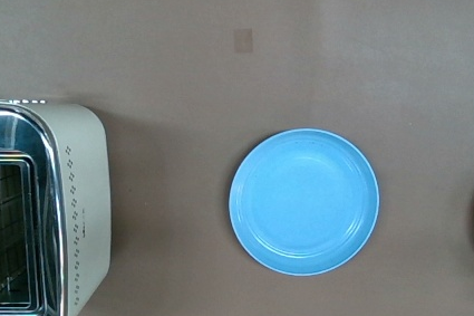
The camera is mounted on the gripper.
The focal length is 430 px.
(1) What's the blue plate at column 303, row 202's width? Round it.
Solution: 8 inches
(2) which one is more distant the toaster at column 31, row 158 or the blue plate at column 303, row 202
Solution: The blue plate
(3) I want to know how far the blue plate at column 303, row 202 is from the toaster at column 31, row 158. Round it.
Solution: 13 inches
